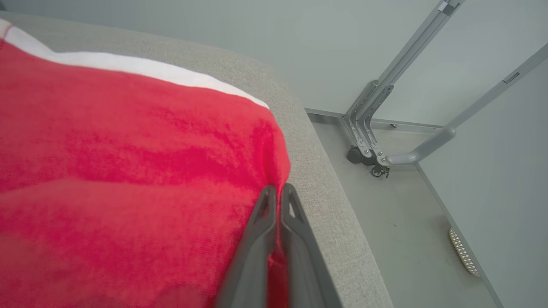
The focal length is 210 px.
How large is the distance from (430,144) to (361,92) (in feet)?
0.908

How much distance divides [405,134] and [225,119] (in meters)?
1.044

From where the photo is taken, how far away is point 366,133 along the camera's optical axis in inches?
31.86

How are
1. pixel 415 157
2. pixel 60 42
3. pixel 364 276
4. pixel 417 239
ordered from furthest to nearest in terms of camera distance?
pixel 415 157 → pixel 417 239 → pixel 60 42 → pixel 364 276

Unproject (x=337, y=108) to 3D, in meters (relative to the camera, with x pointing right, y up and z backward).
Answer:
(0.233, 0.234, -0.782)

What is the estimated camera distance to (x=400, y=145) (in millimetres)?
901

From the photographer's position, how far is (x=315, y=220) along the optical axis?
0.525 ft

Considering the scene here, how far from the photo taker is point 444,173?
63.7 cm

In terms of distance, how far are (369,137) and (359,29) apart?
0.379 m

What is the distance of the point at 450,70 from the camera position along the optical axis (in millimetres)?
687

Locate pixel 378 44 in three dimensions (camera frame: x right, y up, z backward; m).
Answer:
(0.301, 0.367, -0.599)

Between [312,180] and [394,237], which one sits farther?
[394,237]

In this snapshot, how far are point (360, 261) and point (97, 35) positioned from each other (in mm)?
311

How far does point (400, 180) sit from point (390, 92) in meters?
0.335

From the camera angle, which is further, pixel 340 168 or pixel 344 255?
pixel 340 168

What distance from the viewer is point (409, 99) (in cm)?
76.7

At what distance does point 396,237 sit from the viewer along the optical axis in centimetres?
63.1

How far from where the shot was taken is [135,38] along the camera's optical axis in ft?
0.710

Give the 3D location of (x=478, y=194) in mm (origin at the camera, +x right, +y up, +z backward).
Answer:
(548, -61, -548)

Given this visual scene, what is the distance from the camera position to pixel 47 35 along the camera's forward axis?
0.173 meters

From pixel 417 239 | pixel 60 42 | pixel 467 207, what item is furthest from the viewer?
pixel 417 239

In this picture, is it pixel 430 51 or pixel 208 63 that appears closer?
pixel 208 63

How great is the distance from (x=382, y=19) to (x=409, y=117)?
46.7 cm
